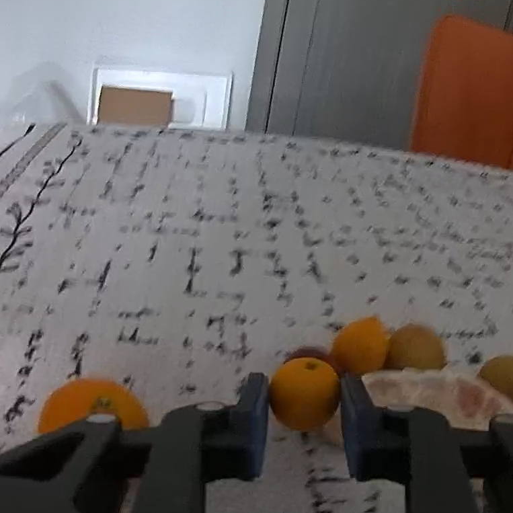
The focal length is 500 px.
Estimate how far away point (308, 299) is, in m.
0.247
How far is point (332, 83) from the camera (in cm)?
161.2
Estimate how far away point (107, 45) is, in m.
1.423
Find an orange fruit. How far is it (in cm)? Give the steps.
Position in the image: (306, 383)
Endpoints: (304, 358), (304, 430)
Apparent size = 430 - 358 = 72 px
Real size ≈ 2.1 cm
Distance = focal length · real size / apparent size = 500 · 2.1 / 72 = 14.6 cm
